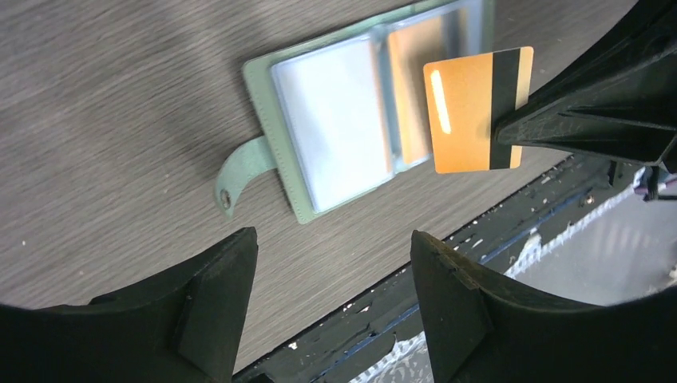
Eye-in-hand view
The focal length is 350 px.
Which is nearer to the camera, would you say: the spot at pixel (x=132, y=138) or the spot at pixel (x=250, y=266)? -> spot at pixel (x=250, y=266)
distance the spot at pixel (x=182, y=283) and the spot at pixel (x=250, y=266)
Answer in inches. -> 2.1
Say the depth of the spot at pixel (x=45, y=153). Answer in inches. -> 6.0
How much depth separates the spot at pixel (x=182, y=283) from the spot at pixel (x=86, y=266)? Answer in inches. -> 4.0
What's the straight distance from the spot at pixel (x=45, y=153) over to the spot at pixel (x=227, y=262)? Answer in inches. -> 4.4
